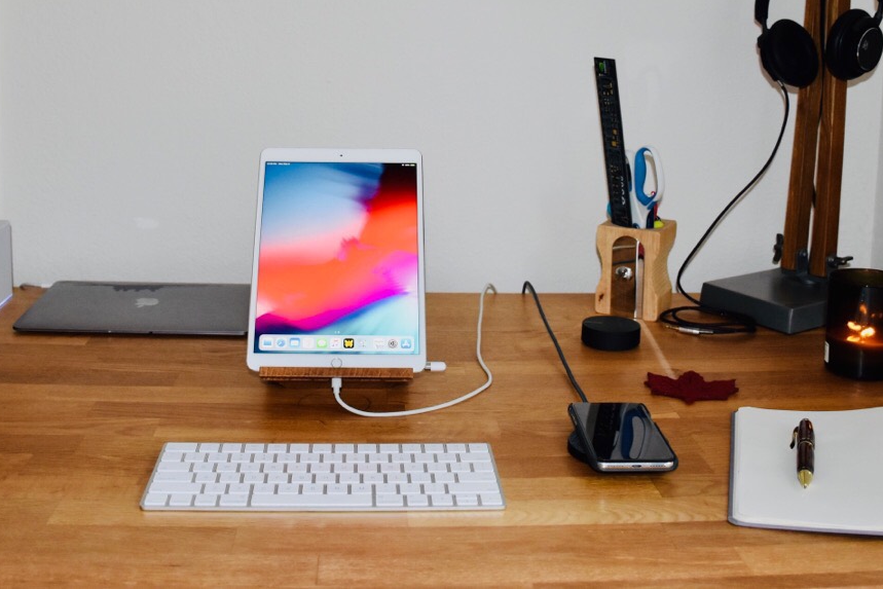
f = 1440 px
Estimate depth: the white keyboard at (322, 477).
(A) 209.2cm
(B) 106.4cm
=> B
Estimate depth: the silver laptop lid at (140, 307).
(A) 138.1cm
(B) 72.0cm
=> A
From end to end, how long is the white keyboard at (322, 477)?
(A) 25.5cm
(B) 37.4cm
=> A
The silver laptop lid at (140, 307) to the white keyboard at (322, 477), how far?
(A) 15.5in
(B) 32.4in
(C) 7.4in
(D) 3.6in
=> A
